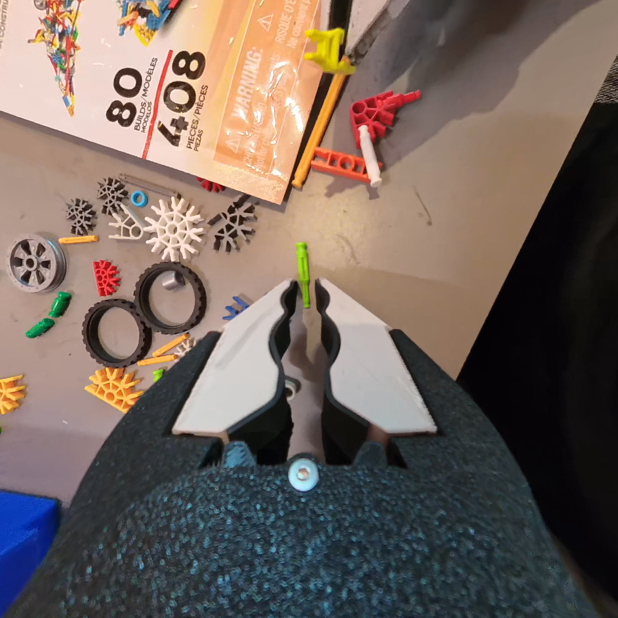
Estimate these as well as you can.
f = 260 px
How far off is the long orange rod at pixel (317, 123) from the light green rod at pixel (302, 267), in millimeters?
Close to 78 millimeters.
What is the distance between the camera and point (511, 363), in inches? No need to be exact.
Point (511, 363) sits about 6 inches away.
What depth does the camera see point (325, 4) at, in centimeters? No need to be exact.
8 centimeters from the camera.
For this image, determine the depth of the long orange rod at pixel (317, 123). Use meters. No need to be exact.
Depth: 0.14 meters.
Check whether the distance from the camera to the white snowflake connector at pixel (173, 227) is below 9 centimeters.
no
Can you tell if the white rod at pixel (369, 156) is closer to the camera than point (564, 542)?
yes
